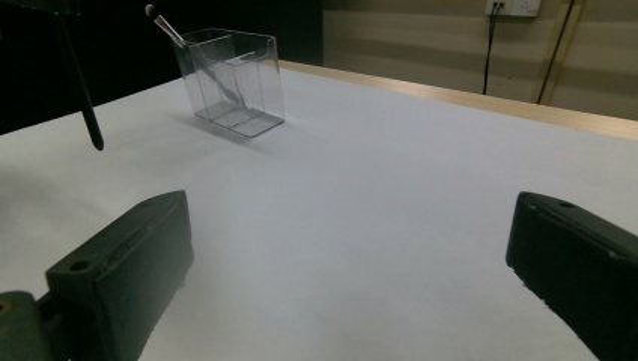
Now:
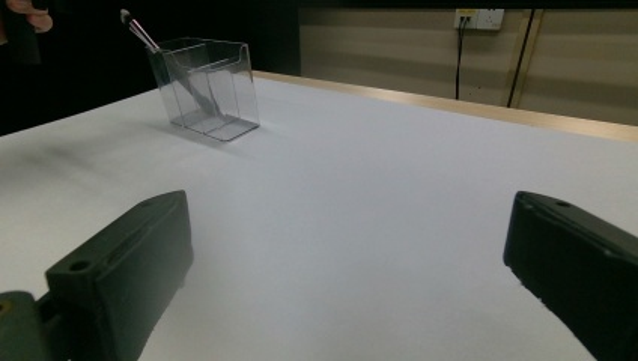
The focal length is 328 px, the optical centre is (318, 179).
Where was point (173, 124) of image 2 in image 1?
[198, 117]
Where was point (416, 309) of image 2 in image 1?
[455, 334]
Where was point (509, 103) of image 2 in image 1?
[540, 95]
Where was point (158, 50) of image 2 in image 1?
[185, 44]
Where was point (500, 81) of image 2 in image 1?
[532, 72]
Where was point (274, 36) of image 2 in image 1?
[297, 23]
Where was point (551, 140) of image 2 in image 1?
[601, 145]
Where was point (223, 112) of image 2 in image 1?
[248, 105]
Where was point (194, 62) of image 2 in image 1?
[220, 55]
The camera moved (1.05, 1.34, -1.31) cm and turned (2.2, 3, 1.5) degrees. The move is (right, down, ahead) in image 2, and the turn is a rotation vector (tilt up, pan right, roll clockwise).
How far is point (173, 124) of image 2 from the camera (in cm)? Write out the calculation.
In image 1: (198, 117)
Lens distortion: small
Corrected for the turn = (198, 117) rotated by (-2.2, -3, -1.5) degrees = (178, 132)
Shift in y = 132 - 124 = 8 px, too small to triangulate
Depth ≈ 44.5 cm
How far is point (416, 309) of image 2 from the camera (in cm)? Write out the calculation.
In image 1: (455, 334)
Lens distortion: small
Corrected for the turn = (455, 334) rotated by (-2.2, -3, -1.5) degrees = (442, 343)
Shift in y = 343 - 309 = 34 px
Pixels from centre = 343 - 179 = 164 px
Depth = (focal length * move down - pixels from centre * move ahead) / shift = (328 * 1.34 - 164 * (-1.31)) / 34 = (439.52 - (-214.84)) / 34 = 654.36 / 34 = 19.2 cm
